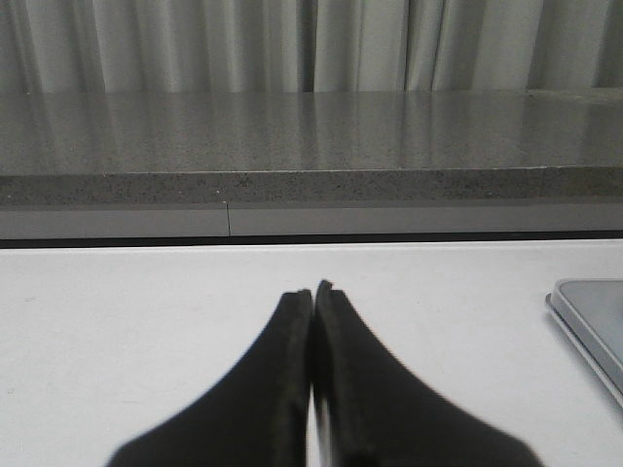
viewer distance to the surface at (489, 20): 1147 mm
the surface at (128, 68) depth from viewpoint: 1135 mm
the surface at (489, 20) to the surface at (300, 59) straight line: 461 mm
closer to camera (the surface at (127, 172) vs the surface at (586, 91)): the surface at (127, 172)
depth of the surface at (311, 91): 1156 mm
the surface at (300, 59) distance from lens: 1122 mm
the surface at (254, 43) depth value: 1123 mm
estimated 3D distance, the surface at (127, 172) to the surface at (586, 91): 1007 mm
